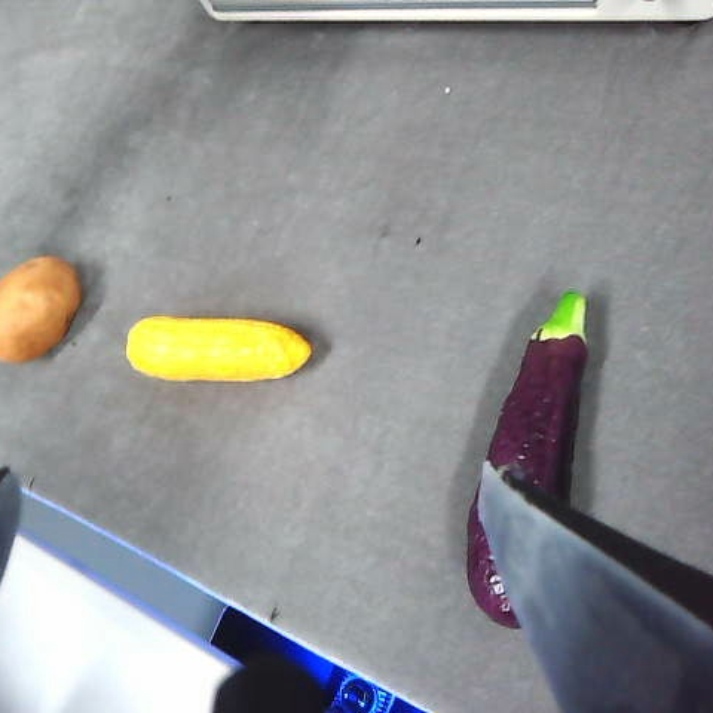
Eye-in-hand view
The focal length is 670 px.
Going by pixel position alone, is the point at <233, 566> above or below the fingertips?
In the camera image, the point at <233, 566> is below the fingertips.
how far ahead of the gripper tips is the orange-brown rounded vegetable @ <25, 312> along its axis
Around 37 centimeters to go.
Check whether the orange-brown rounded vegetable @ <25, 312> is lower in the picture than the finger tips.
No.
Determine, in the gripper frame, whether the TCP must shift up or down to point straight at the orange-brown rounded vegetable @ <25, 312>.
Shift down.
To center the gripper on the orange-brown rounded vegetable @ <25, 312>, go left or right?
Left!
